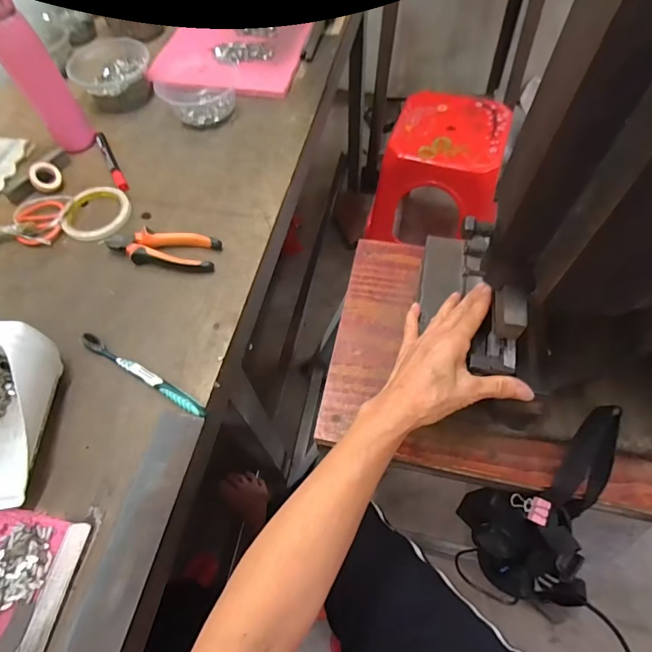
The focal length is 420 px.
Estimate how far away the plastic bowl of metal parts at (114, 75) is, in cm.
73.9
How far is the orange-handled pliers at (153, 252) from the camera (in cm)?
56.2
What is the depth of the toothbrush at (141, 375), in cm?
47.8
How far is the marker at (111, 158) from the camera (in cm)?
66.0
